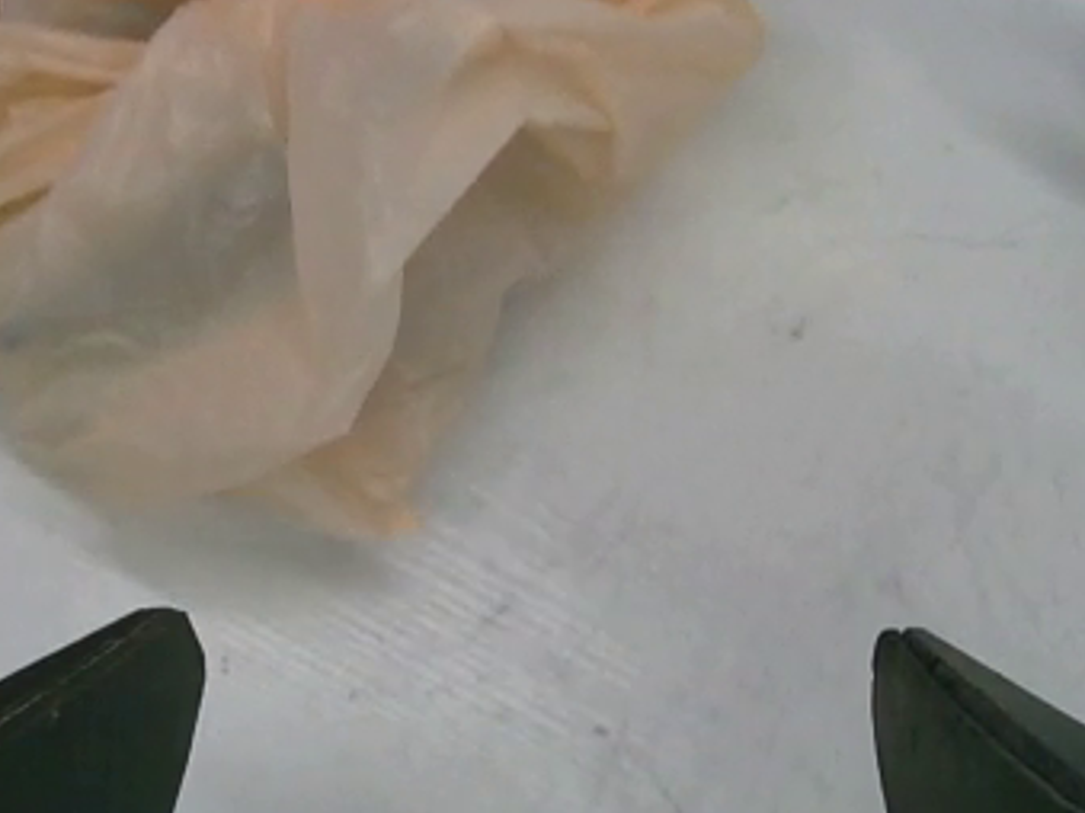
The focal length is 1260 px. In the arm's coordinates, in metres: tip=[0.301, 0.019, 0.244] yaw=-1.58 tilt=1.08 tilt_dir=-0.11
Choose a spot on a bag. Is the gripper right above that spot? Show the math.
Bag: pixel (283, 43)
Spot straight below the gripper: (408, 704)
Offset right in the picture: about -0.039 m
Offset up in the picture: about 0.129 m
Picture right, in the arm's axes = (cos(yaw), sin(yaw)) = (cos(-1.58), sin(-1.58)) = (-0.009, -1.000)
Picture up, in the arm's axes = (-sin(yaw), cos(yaw)) = (1.000, -0.009)
Move = offset right * picture right + offset up * picture up = -0.039 * (-0.009, -1.000) + 0.129 * (1.000, -0.009) = (0.129, 0.038) m
Target = tip + move = (0.301, 0.019) + (0.129, 0.038) = (0.430, 0.057) m
Length of the move = sqrt(0.129^2 + 0.038^2) = 0.134 m
Lined up (within 0.02 m)? 0.134 >= 0.02, so no
